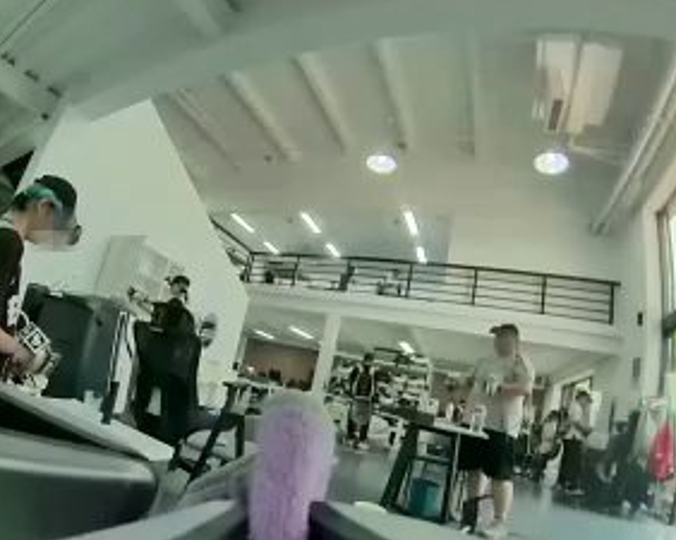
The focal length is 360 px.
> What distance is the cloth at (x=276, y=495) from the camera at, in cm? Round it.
About 9 cm
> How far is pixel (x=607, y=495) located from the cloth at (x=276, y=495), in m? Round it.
About 5.68 m
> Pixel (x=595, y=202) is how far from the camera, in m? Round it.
About 6.28 m
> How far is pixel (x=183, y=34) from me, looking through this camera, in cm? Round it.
About 194 cm
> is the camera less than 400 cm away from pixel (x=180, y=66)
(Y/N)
Y
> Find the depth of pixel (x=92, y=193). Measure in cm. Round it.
About 314 cm
